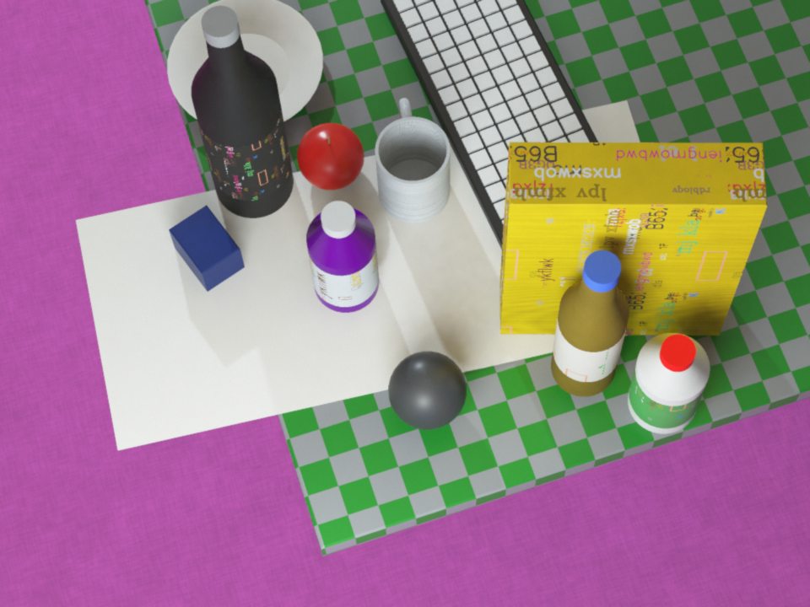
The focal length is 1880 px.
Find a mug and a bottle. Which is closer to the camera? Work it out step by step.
Mug: at (413, 161), depth ≈ 181.6 cm
Bottle: at (667, 383), depth ≈ 162.1 cm
Comparison: 162.1 < 181.6
Answer: bottle
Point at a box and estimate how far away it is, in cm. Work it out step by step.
Location: (634, 215)
Endpoints: (503, 239), (754, 239)
Size in pixels = 754 - 503 = 251 px
Actual size ≈ 20.6 cm
Distance from the camera = focal length * actual size / size in pixels = 1880 * 20.6 / 251 = 154.3 cm
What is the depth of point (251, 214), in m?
1.79
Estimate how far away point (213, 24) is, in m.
1.54
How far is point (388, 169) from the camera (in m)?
1.81
